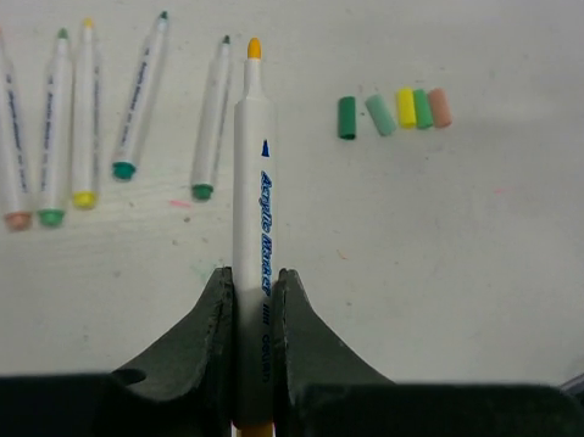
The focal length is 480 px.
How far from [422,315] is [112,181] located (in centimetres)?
23.3

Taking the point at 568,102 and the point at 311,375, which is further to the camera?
the point at 568,102

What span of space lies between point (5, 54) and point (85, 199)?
0.303 ft

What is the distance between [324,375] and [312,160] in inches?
10.43

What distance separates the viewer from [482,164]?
1.337 feet

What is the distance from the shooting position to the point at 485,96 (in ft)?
1.392

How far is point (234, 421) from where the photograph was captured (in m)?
0.118

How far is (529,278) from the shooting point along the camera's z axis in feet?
1.343

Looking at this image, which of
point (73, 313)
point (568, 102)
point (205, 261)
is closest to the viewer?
point (73, 313)

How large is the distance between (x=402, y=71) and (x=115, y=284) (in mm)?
274

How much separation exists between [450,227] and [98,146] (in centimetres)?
26.5

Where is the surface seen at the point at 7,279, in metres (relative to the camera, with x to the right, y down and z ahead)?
(-0.143, 0.031, 0.239)

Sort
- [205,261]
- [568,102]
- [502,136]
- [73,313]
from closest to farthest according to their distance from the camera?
1. [73,313]
2. [205,261]
3. [502,136]
4. [568,102]

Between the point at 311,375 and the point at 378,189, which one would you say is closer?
the point at 311,375

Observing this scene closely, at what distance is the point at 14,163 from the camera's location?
0.793 ft

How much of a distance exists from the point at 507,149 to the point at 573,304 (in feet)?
0.506

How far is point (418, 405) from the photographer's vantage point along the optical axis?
0.033 metres

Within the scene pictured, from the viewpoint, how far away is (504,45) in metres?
0.450

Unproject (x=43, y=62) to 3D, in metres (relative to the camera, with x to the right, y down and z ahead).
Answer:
(-0.140, -0.088, 0.263)

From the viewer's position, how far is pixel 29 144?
0.252 metres

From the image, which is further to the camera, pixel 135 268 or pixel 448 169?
pixel 448 169

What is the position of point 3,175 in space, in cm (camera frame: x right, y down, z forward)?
(-14.7, -2.2, 24.0)

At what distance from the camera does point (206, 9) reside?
1.032 ft
